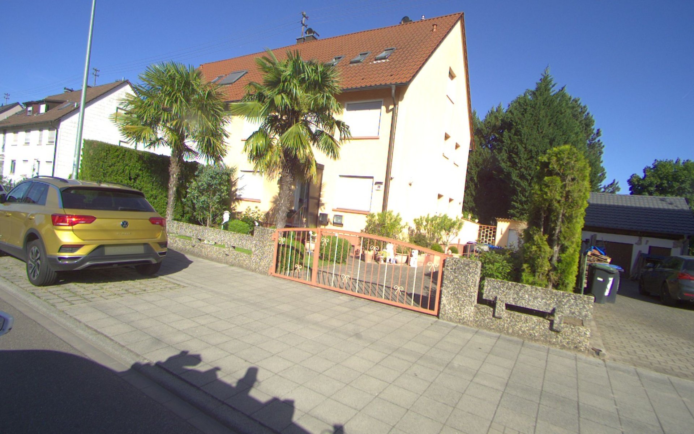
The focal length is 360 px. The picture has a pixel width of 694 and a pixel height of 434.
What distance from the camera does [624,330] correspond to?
20.3 feet

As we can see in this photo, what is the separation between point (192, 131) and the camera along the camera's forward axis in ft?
36.3

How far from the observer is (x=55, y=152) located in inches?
1120

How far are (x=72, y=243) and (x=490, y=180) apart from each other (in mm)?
39255

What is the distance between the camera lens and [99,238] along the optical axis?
5281mm

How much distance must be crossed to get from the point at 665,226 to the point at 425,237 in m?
16.6

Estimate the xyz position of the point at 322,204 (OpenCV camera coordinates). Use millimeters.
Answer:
(-1040, -851, 14245)

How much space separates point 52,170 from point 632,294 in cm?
3804

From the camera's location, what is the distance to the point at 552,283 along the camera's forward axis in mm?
5020

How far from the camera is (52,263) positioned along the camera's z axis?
16.1 feet

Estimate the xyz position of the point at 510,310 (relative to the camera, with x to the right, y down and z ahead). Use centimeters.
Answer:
(270, 135, 596)

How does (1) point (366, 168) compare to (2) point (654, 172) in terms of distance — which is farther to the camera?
(2) point (654, 172)

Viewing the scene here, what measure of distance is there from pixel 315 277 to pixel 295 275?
1.15 metres

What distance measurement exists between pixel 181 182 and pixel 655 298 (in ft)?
57.4

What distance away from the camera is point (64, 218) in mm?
4968

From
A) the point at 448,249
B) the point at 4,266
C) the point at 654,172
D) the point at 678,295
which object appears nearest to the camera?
the point at 4,266

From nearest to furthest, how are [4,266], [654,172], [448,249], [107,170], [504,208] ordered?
1. [4,266]
2. [107,170]
3. [448,249]
4. [654,172]
5. [504,208]

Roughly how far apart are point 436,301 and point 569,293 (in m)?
2.38

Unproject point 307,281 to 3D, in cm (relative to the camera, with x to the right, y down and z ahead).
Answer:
(-80, 104, 701)

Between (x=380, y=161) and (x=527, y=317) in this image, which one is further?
(x=380, y=161)

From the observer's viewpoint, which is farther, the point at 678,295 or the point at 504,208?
the point at 504,208

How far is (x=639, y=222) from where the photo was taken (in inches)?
799

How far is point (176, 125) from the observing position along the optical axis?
11698 millimetres
